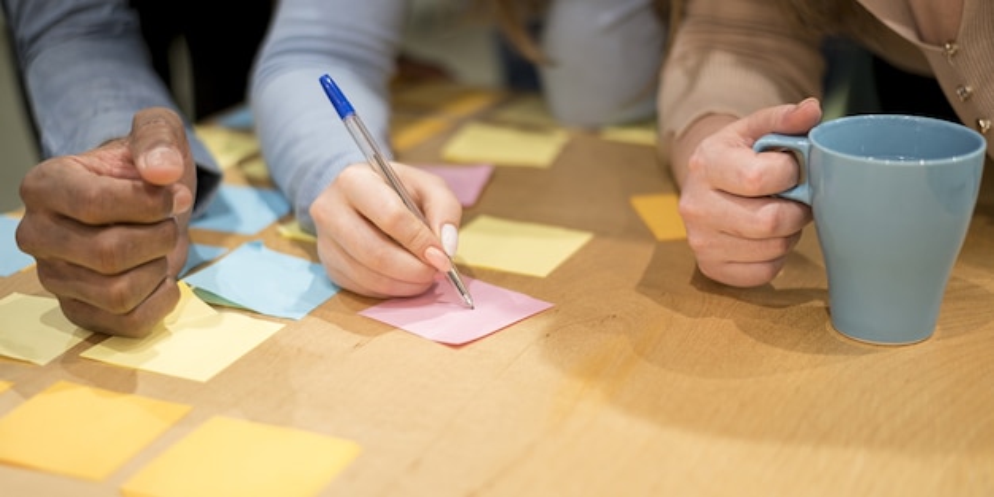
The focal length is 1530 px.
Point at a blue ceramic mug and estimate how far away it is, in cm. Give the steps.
Location: (886, 216)
Endpoints: (882, 115), (893, 343)
Size in pixels = sqrt((893 - 882)^2 + (343 - 115)^2) = 228 px
Real size ≈ 10.7 cm
Depth = focal length * real size / size in pixels = 1530 * 10.7 / 228 = 71.8 cm
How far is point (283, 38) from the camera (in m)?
1.008
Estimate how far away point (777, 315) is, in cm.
77.3
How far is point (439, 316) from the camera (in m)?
0.781
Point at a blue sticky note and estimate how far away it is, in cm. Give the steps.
Location: (264, 281)
Endpoints: (186, 277), (337, 289)
Size in pixels = sqrt((337 - 186)^2 + (289 - 277)^2) = 151 px
Real size ≈ 8.2 cm
Depth = focal length * real size / size in pixels = 1530 * 8.2 / 151 = 83.1 cm
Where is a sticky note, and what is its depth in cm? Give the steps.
Location: (188, 342)
Endpoints: (81, 356), (281, 326)
Size in pixels = sqrt((281 - 81)^2 + (356 - 326)^2) = 202 px
Real size ≈ 10.0 cm
Depth = focal length * real size / size in pixels = 1530 * 10.0 / 202 = 75.7 cm
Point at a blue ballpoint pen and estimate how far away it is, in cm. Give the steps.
Location: (383, 167)
Endpoints: (323, 77), (473, 307)
Size in pixels = sqrt((473 - 323)^2 + (307 - 77)^2) = 275 px
Real size ≈ 14.8 cm
Depth = focal length * real size / size in pixels = 1530 * 14.8 / 275 = 82.3 cm
